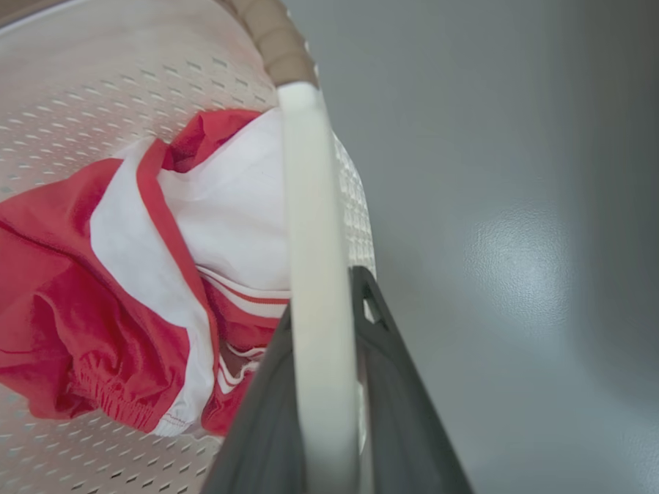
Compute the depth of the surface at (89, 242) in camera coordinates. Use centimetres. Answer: Around 18.5 centimetres
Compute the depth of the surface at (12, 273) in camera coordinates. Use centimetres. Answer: Around 19.1 centimetres
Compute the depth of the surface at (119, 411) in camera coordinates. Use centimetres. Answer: Around 18.3 centimetres
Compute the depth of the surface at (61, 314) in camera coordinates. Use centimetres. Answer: Around 18.1 centimetres
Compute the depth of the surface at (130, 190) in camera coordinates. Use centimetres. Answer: Around 17.8 centimetres
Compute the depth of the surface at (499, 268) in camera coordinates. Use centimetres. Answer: Around 21.6 centimetres
